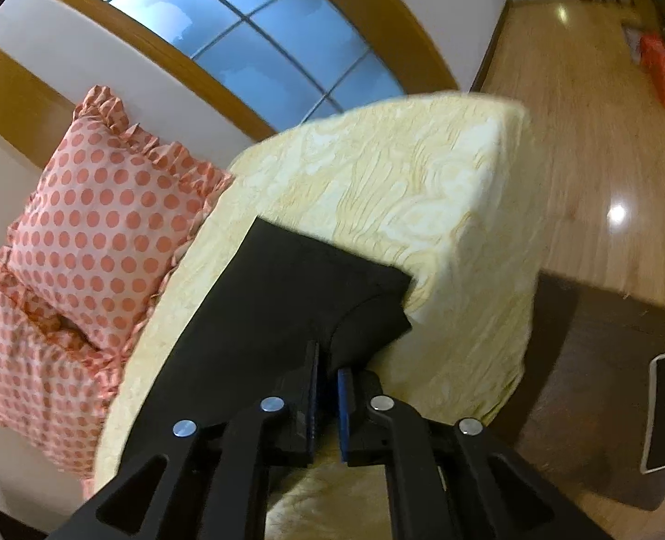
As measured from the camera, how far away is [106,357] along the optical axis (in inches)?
18.02

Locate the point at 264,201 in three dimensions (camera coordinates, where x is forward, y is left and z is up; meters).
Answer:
(0.296, 0.073, 0.075)

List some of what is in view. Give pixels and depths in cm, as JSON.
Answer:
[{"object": "bed", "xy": [427, 170], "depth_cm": 15.9}]

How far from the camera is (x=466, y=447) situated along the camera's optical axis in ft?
0.186

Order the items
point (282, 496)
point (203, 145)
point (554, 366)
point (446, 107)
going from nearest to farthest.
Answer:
1. point (282, 496)
2. point (446, 107)
3. point (554, 366)
4. point (203, 145)

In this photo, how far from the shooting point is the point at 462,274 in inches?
5.17

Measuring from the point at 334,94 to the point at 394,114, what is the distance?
1.168 metres

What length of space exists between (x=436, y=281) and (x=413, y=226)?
0.114 ft

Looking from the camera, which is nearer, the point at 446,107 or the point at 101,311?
the point at 446,107

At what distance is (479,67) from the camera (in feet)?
4.574

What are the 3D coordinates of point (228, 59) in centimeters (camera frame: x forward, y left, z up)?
(83.1, 40.1, 82.3)

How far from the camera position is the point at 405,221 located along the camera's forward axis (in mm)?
150

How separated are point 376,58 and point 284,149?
4.526 feet

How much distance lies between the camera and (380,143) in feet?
0.677

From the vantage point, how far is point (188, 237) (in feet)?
1.451

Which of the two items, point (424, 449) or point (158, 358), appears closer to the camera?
point (424, 449)

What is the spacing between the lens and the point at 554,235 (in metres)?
0.779

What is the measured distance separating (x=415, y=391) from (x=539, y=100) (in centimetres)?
180.5
